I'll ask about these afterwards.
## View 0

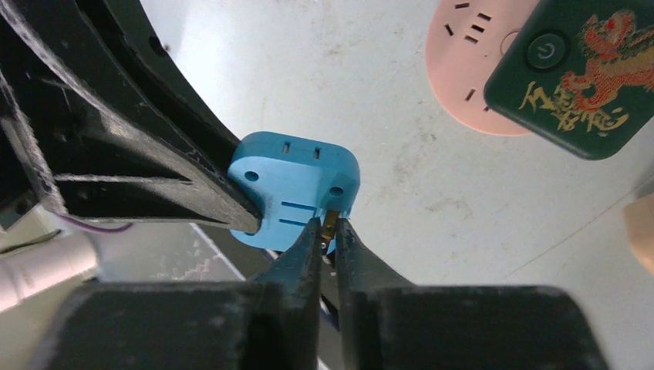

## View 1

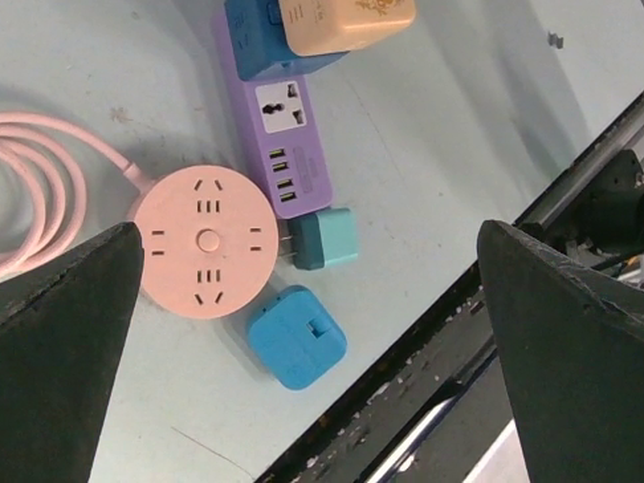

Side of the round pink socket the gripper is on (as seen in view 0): left
